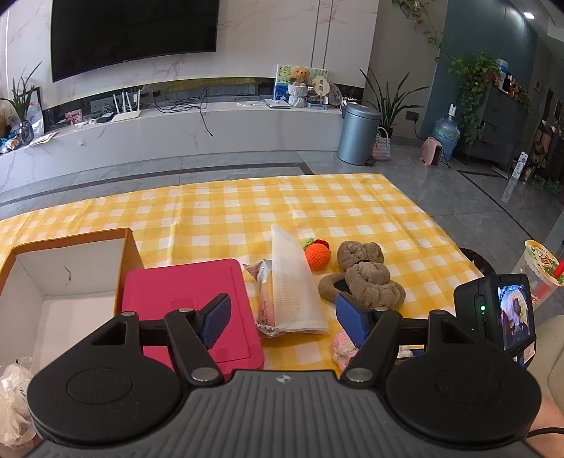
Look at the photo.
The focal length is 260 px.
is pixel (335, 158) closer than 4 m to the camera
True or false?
true
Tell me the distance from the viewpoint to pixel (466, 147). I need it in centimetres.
Approximately 209.8 cm.
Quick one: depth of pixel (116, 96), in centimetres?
That's 129.6 cm.
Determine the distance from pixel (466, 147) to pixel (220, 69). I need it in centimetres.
Straight line: 236.6 cm.
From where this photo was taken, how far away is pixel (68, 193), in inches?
Maybe 45.1 in.
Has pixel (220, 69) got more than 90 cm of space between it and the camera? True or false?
true
